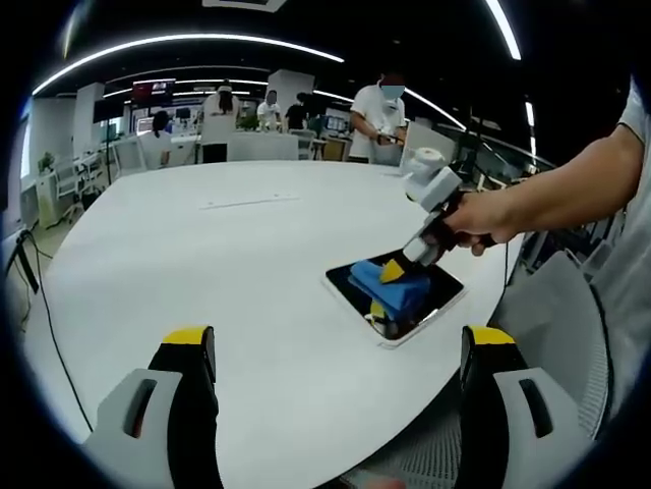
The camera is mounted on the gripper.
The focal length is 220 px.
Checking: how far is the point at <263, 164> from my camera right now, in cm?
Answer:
102.7 cm
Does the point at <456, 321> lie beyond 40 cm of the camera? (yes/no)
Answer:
No
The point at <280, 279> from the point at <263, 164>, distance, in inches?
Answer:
35.1 in
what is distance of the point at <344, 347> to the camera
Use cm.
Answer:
23.6 cm
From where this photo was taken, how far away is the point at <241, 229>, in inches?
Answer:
17.4 in
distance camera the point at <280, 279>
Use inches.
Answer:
12.9 in
